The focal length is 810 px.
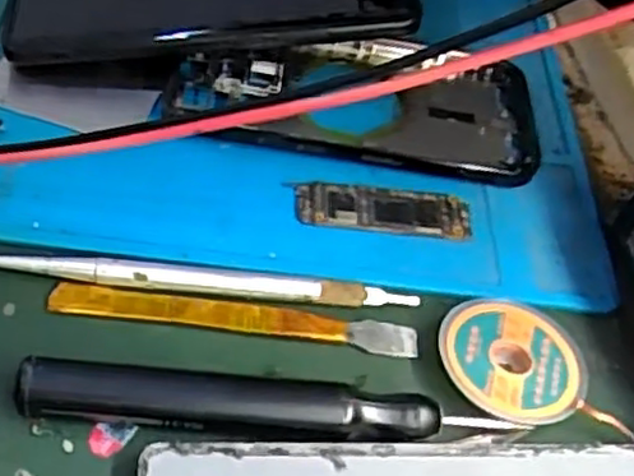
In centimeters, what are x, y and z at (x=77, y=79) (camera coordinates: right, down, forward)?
(-9.6, -6.3, 31.6)

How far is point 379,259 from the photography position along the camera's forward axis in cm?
29.2

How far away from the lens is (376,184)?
12.37 inches

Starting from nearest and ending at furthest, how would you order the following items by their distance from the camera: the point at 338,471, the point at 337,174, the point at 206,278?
the point at 338,471, the point at 206,278, the point at 337,174

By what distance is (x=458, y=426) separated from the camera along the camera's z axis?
0.824ft

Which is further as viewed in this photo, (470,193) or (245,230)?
(470,193)

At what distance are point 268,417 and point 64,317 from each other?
0.245ft

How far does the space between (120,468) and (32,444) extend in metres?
0.03

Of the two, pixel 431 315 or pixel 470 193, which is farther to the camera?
pixel 470 193

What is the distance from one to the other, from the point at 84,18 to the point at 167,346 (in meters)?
0.15

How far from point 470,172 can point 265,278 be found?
9.8 cm

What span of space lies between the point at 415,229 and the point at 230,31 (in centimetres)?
10.5

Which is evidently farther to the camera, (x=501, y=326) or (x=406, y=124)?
(x=406, y=124)

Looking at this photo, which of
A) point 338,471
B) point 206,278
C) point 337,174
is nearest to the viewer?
point 338,471

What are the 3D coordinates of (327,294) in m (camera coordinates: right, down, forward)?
(0.003, 0.019, 0.276)

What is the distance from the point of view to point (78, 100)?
0.31 meters

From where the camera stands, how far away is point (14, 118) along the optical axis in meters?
0.30

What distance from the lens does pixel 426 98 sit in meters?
0.35

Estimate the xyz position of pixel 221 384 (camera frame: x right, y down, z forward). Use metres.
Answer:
(-0.028, 0.043, 0.238)

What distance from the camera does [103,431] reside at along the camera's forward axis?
235mm

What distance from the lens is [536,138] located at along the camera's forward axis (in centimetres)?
34.5

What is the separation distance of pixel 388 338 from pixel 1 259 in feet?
0.43

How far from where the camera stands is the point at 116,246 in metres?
0.27
